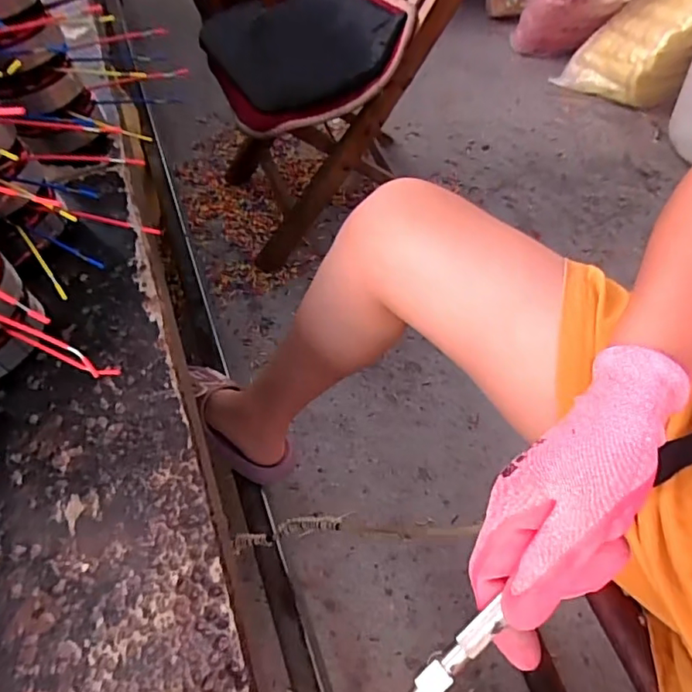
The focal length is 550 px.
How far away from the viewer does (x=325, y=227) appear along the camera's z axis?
4.020 feet

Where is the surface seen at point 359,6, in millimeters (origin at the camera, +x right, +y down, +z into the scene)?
(28, -617, 978)

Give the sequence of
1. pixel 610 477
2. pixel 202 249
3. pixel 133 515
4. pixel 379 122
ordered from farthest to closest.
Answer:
1. pixel 202 249
2. pixel 379 122
3. pixel 133 515
4. pixel 610 477

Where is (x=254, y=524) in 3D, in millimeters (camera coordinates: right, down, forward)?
(-117, 234, 739)

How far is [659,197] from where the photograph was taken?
1.155 metres

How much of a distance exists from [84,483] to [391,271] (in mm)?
276

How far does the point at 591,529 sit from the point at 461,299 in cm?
24.3

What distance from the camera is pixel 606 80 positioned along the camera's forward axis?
129.0 cm

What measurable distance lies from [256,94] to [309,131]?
107 mm

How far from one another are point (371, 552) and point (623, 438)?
0.672 meters

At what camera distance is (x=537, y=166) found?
4.068 feet

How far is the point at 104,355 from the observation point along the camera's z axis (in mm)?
416

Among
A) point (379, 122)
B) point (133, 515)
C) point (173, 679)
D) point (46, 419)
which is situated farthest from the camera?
point (379, 122)

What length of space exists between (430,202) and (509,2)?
4.553 feet

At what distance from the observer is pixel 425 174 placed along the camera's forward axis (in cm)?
128.3

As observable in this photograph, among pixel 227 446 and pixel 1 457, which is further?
pixel 227 446

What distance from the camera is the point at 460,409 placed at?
959 millimetres

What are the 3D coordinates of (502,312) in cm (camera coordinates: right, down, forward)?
(12.8, -2.8, 43.3)

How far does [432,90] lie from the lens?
1.402m

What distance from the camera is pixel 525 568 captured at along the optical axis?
9.60 inches

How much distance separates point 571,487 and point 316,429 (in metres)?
0.740

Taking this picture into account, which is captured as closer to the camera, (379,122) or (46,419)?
(46,419)
